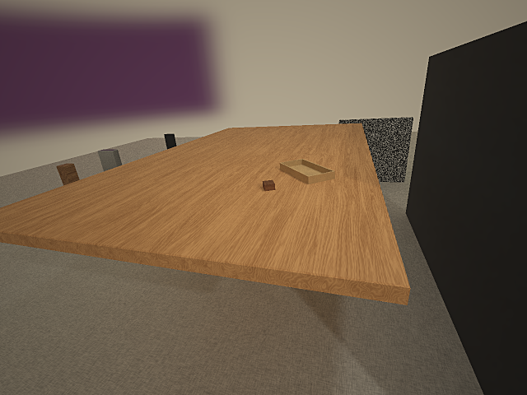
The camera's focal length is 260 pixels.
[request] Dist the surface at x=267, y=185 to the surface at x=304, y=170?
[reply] approximately 17.5 cm
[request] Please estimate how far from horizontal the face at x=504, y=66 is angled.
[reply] approximately 90°
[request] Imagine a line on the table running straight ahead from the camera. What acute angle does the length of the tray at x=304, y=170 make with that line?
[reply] approximately 20°
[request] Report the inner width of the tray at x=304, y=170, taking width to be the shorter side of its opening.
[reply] approximately 7.3 cm
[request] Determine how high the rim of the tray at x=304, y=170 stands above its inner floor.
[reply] approximately 1.7 cm
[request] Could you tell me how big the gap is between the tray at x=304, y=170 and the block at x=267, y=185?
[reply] approximately 8.0 cm
